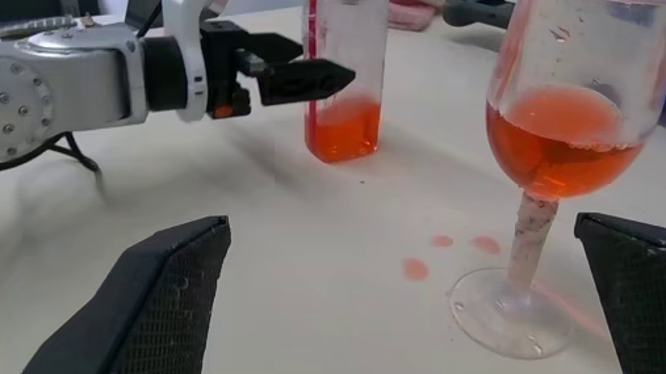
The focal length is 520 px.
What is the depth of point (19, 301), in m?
0.275
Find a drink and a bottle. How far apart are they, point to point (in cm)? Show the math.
Drink: pixel (556, 145), depth: about 21.5 cm
Bottle: pixel (346, 22), depth: about 36.2 cm
Difference across the image: about 13.2 cm
Depth difference = 36.2 - 21.5 = 14.7 cm
Distance = sqrt(difference across the image^2 + depth difference^2) = sqrt(13.2^2 + 14.7^2) = 19.8 cm
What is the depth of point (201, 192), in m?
0.377
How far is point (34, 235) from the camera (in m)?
0.324
